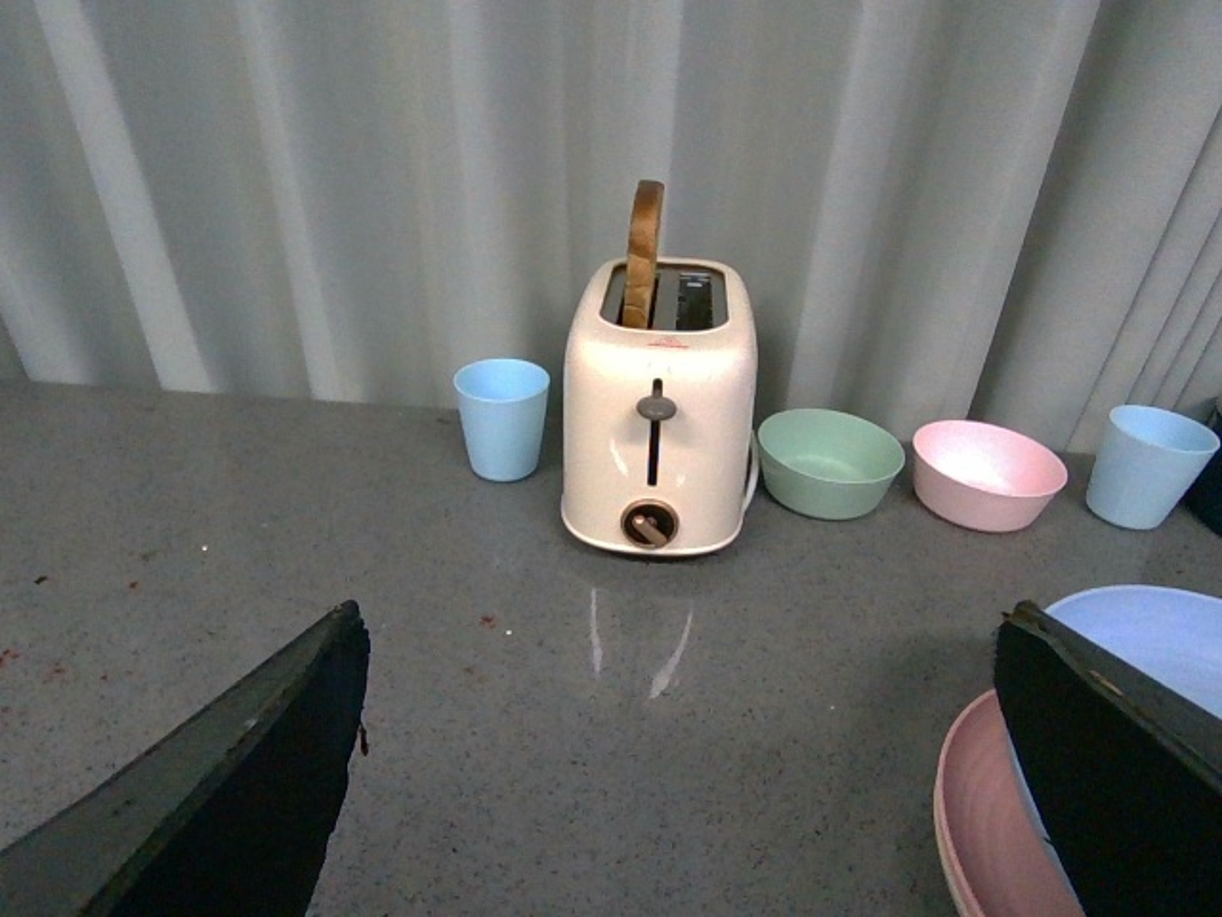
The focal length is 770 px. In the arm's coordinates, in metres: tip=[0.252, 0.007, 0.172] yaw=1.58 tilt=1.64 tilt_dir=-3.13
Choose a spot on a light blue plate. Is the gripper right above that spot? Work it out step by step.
Light blue plate: pixel (1154, 642)
Where the gripper would land: below the image
Error right in the image ≈ 0.293 m
Error up in the image ≈ 0.246 m
Image right, in the arm's axes = (cos(yaw), sin(yaw)) = (cos(1.58), sin(1.58)) = (-0.009, 1.000)
Image up, in the arm's axes = (-sin(yaw), cos(yaw)) = (-1.000, -0.009)
Move = error right · image right + error up · image up = 0.293 · (-0.009, 1.000) + 0.246 · (-1.000, -0.009) = (-0.249, 0.291) m
Target = tip + move = (0.252, 0.007) + (-0.249, 0.291) = (0.003, 0.298) m
Length of the move = √((-0.249)² + 0.291²) = 0.383 m
Lined up (within 0.02 m)? 0.383 ≥ 0.02, so no
